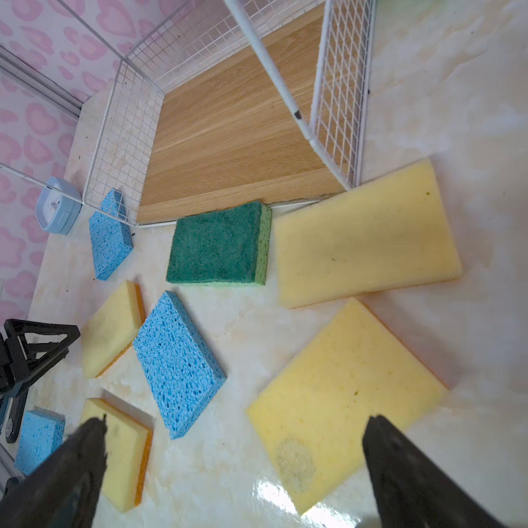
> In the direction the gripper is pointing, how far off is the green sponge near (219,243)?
approximately 20.3 centimeters
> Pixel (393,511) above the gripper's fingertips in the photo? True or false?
false
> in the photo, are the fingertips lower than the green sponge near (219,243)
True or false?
true
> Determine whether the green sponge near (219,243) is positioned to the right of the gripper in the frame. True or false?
false
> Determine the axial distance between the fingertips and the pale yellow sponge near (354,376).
approximately 7.4 centimeters
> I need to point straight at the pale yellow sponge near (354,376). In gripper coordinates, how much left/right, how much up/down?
right by 7.5 centimeters, down by 5.2 centimeters
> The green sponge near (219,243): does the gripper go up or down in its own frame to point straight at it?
down
